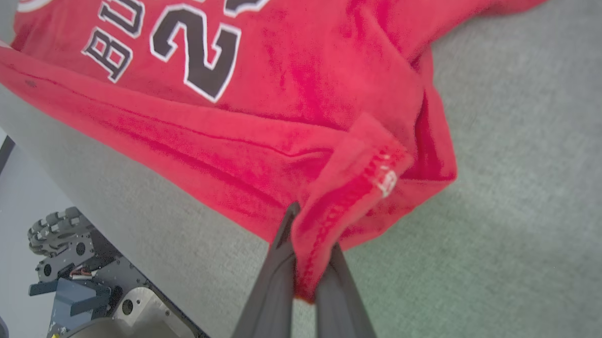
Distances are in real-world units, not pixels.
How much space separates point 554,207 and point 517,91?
0.055 meters

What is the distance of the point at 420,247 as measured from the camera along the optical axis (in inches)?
4.80

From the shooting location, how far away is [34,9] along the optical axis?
0.223 m

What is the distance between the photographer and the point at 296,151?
0.428ft

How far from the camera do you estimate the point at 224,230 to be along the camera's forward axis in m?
0.156

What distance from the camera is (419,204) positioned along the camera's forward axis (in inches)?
4.72

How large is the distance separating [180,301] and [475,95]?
0.706 ft

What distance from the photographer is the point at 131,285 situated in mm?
372

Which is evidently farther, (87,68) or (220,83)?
(87,68)

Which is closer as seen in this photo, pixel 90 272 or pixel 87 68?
pixel 87 68

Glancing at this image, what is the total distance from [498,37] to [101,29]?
275mm

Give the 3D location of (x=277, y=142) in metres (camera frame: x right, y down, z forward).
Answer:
(-0.013, -0.014, 0.134)

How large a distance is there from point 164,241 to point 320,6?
179mm

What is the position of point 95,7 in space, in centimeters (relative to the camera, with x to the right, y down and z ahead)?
(-17.3, -13.6, 19.7)

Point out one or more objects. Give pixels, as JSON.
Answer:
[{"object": "pale floor", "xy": [4, 195]}]

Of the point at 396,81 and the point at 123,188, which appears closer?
the point at 396,81

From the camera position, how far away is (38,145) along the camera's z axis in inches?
8.91

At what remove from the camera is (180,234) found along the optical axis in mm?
168
